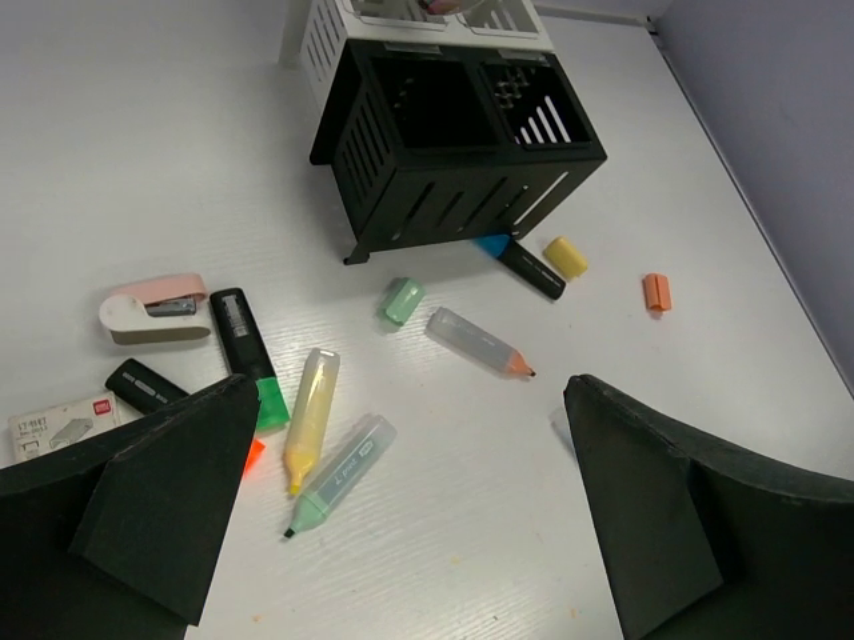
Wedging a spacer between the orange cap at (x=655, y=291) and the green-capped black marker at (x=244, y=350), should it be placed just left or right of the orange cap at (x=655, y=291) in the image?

Left

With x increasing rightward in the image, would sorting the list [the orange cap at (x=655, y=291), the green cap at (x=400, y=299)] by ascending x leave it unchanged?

No

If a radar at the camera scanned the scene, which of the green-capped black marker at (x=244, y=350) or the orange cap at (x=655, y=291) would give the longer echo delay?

The orange cap

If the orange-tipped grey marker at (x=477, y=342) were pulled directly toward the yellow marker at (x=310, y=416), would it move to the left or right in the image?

Left

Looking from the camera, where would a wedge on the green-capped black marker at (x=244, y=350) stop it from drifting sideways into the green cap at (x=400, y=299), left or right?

Right

